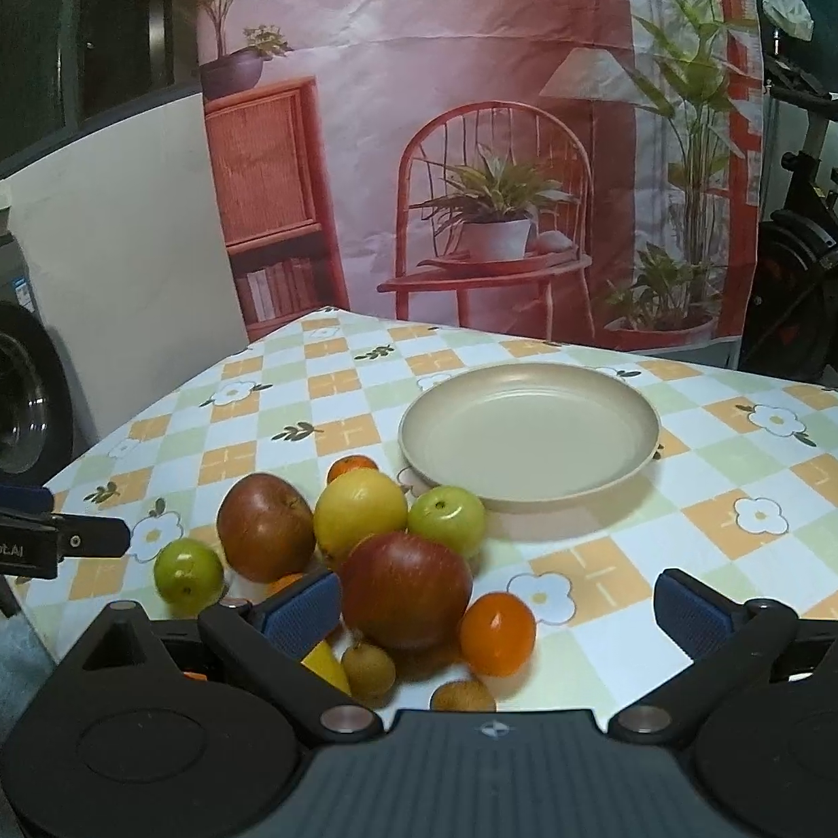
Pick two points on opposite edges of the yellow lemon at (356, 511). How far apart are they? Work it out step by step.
True size ≈ 5.6 cm
Opposite edges: (314, 534), (399, 488)
Apparent size = √((399 − 314)² + (534 − 488)²) = 97 px
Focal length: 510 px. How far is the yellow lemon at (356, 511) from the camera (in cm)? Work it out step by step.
Depth = focal length × true size ÷ apparent size = 510 × 5.6 ÷ 97 = 29.4 cm
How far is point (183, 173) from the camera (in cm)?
91.0
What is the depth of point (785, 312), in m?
1.193
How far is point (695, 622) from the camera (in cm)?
10.5
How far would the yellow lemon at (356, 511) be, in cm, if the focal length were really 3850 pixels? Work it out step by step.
Depth = focal length × true size ÷ apparent size = 3850 × 5.6 ÷ 97 = 222.3 cm
